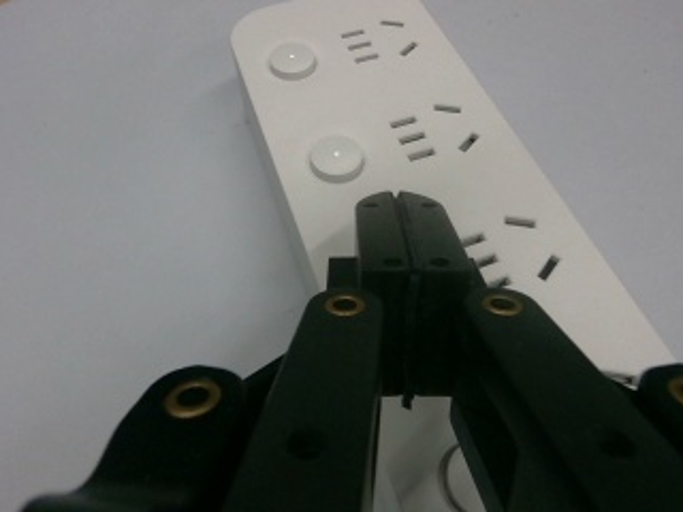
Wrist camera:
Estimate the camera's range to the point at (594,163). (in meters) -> 0.163 meters
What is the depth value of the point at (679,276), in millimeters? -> 140 millimeters
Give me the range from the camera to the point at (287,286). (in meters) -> 0.145 meters
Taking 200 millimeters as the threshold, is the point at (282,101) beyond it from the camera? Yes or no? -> no
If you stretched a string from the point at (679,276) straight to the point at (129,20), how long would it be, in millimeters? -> 246 millimeters
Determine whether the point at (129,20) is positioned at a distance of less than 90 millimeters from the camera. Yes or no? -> no
